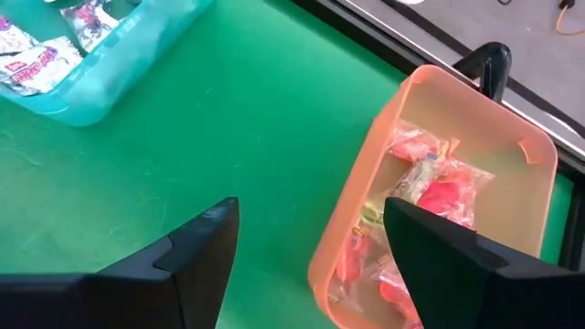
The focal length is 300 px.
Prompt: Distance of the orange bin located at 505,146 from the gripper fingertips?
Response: About 21.8 cm

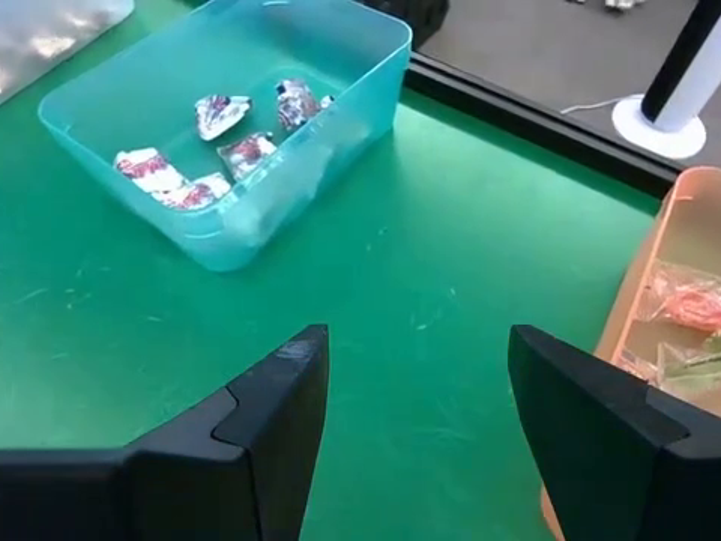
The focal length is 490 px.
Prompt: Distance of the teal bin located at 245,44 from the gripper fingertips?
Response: About 30.9 cm

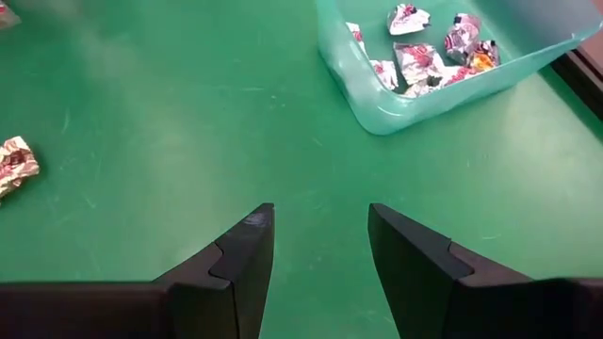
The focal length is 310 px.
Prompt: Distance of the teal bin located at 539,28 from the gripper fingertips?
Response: About 27.6 cm

